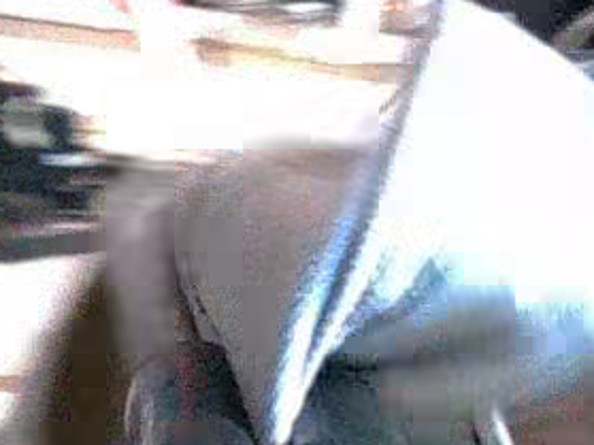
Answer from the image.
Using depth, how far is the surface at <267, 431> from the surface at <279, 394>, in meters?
0.004 meters

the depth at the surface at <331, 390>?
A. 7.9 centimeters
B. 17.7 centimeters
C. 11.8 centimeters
A

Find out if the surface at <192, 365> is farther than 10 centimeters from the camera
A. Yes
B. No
B

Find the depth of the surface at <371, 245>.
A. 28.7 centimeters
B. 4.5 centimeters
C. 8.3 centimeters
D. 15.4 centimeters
C

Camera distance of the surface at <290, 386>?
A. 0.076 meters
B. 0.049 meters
A

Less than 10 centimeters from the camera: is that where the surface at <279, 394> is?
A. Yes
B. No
A

